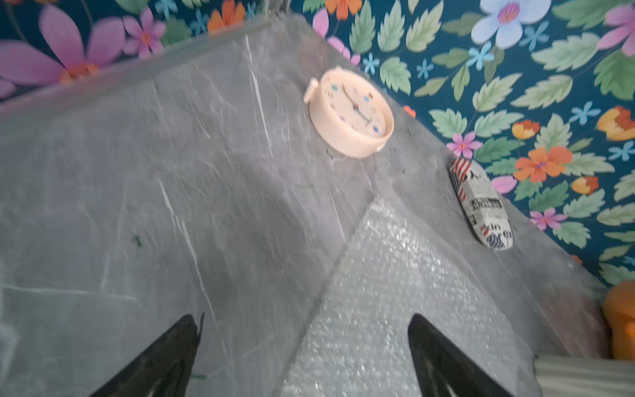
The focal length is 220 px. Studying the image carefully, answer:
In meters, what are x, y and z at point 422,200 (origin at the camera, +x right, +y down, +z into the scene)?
(0.178, 0.001, 0.343)

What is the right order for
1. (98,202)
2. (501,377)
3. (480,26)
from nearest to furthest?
1. (98,202)
2. (501,377)
3. (480,26)

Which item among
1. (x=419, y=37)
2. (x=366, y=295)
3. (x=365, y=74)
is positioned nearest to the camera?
(x=366, y=295)

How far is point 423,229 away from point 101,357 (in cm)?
34.6

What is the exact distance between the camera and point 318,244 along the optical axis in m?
0.233

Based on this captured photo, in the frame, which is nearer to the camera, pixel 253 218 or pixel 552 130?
pixel 253 218

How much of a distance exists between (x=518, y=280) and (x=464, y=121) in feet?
0.941

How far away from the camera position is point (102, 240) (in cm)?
16.0

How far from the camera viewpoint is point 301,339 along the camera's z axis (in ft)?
0.613

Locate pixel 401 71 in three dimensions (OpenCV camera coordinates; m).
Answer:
(0.188, -0.240, 0.443)

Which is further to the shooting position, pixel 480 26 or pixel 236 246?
pixel 480 26

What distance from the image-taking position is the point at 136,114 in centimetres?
21.0

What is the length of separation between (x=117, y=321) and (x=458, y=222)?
1.411ft

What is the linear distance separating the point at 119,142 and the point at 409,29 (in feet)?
1.546

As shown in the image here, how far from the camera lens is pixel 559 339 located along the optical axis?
337 mm

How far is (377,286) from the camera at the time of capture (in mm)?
241

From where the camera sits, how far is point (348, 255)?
0.243 metres

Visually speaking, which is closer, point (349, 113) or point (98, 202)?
point (98, 202)

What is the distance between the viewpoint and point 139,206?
178 mm

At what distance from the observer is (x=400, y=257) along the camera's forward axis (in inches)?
10.72

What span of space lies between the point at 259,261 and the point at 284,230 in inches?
1.53

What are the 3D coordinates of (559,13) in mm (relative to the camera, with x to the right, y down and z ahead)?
(358, -249, 315)

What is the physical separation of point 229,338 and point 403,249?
217 millimetres
